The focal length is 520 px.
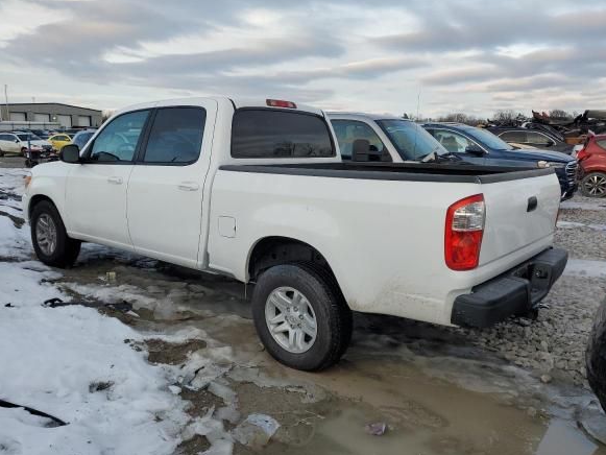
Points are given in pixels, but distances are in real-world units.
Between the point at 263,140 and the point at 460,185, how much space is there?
83.5 inches

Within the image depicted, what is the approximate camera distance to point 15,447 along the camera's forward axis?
2468mm

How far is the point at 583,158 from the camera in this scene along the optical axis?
13.3 m

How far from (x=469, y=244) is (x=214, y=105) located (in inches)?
95.4

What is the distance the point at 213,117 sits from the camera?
423 centimetres

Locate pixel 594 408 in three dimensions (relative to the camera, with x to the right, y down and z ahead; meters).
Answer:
(1.81, 1.12, 3.24)

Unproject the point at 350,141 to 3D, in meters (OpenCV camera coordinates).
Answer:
(0.76, -1.37, 8.23)

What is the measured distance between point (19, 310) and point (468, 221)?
11.9 feet

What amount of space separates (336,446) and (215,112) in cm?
271

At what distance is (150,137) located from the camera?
187 inches

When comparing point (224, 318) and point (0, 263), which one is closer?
point (224, 318)

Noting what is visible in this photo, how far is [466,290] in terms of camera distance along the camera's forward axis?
296 cm

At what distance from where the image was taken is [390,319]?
4.70m

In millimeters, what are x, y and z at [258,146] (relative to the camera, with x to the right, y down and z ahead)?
(-388, -699, 4472)

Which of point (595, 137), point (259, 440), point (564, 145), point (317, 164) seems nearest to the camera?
point (259, 440)

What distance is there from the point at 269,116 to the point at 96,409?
2779 millimetres

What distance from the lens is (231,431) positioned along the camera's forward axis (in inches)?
115

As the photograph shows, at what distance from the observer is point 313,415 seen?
10.3ft

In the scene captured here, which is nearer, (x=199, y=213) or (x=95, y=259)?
(x=199, y=213)

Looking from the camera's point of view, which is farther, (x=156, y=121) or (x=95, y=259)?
(x=95, y=259)

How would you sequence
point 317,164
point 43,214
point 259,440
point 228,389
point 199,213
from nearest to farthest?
point 259,440
point 228,389
point 199,213
point 317,164
point 43,214

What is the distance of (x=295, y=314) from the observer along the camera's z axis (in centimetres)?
363

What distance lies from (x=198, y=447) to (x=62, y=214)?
149 inches
